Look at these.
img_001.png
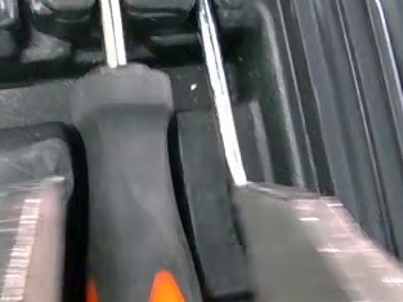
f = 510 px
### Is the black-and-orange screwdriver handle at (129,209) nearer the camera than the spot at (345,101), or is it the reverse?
The black-and-orange screwdriver handle at (129,209) is the nearer one.

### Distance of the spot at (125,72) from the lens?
Around 9.6 cm.

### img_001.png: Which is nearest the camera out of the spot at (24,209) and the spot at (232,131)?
I'd say the spot at (24,209).

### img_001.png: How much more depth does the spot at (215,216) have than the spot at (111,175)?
The spot at (215,216) is 3.4 cm farther back.

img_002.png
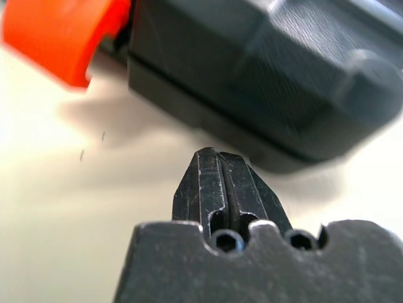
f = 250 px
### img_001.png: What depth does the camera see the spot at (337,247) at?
Roughly 6.9 cm.

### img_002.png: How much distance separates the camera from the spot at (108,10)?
Roughly 7.4 cm from the viewpoint.

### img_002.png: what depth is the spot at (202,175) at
Roughly 7.2 cm from the viewpoint.

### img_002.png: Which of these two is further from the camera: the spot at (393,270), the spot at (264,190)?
The spot at (264,190) is deeper.

